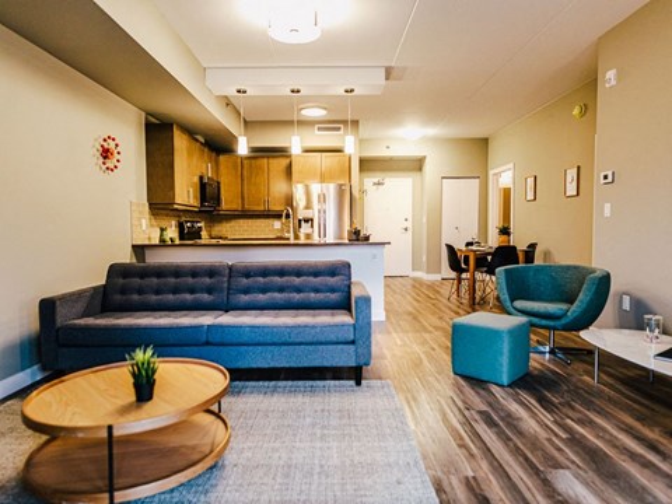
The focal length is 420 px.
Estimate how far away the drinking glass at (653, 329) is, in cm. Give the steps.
Edges: (653, 314), (653, 342)
Real span ~ 18.4 cm
Span in pixels = 342 - 314 = 28 px
Distance = focal length * real span / span in pixels = 420 * 18.4 / 28 = 276.0 cm
